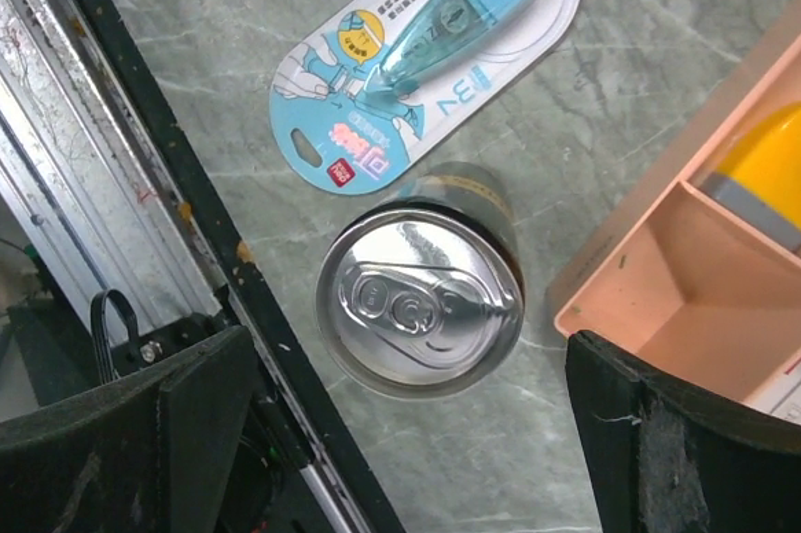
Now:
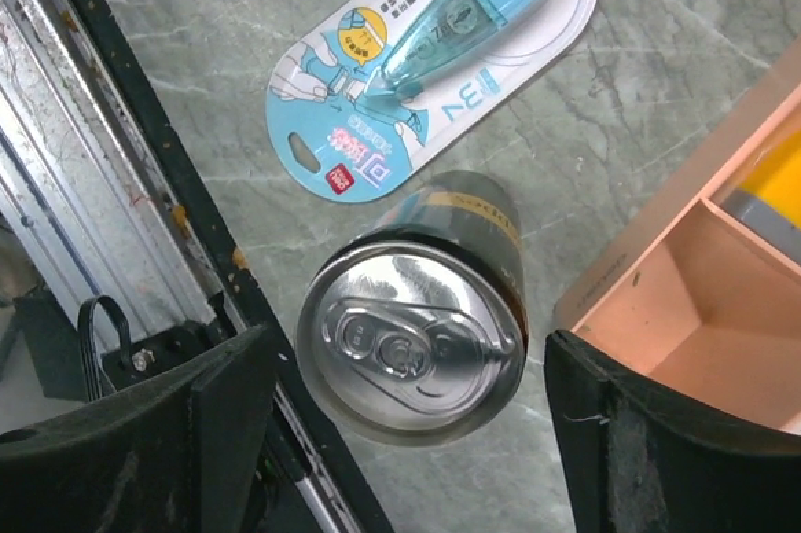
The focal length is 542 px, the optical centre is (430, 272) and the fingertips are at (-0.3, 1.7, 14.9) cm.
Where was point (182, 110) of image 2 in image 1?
[188, 109]
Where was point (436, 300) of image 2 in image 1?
[443, 261]
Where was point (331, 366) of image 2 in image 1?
[347, 326]
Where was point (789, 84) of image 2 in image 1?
[756, 75]
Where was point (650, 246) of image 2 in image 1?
[634, 227]
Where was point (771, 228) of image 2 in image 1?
[745, 207]
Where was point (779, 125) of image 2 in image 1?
[748, 113]
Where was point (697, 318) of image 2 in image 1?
[680, 297]
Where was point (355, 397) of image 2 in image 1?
[368, 355]
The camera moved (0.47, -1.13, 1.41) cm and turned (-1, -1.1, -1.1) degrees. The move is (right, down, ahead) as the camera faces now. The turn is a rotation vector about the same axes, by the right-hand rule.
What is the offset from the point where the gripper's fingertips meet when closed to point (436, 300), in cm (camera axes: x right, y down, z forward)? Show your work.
Match in image 1: (443, 261)
Lens distortion: small
Corrected for the turn = (443, 261) rotated by (1, 1.1, 1.1) degrees = (454, 252)
Parallax in y = 252 - 300 = -48 px
Pixels from centre = 252 - 272 = -20 px
Depth = (focal length × move down - pixels from centre × move ahead) / parallax = (542 × (-1.13) - (-20) × 1.41) / (-48) = (-612.46 - (-28.2)) / (-48) = -584.26 / (-48) = 12.2 cm
Right of the camera = (x - centre x) × depth / focal length = (436 - 430) × 12.2 / 542 = 0.1 cm
Down from the camera = (y - centre y) × depth / focal length = (300 - 272) × 12.2 / 542 = 0.6 cm
From the fingertips = (right, down, depth) - fingertips = (0.1, 0.6, 12.2) - (-0.3, 1.7, 14.9) = (0.4, -1.1, -2.7) cm
If I closed now, would that point be between the fingertips? no
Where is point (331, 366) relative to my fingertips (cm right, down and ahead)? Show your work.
Match in image 1: (347, 326)
Lens distortion: small
Corrected for the turn = (347, 326) rotated by (1, 1.1, 1.1) degrees = (357, 315)
Parallax in y = 315 - 366 = -51 px
Pixels from centre = 315 - 272 = 43 px
Depth = (focal length × move down - pixels from centre × move ahead) / parallax = (542 × (-1.13) - 43 × 1.41) / (-51) = (-612.46 - 60.63) / (-51) = -673.09 / (-51) = 13.2 cm
Right of the camera = (x - centre x) × depth / focal length = (331 - 430) × 13.2 / 542 = -2.4 cm
Down from the camera = (y - centre y) × depth / focal length = (366 - 272) × 13.2 / 542 = 2.3 cm
From the fingertips = (right, down, depth) - fingertips = (-2.4, 2.3, 13.2) - (-0.3, 1.7, 14.9) = (-2.1, 0.6, -1.7) cm
If I closed now, would that point be between the fingertips? maybe
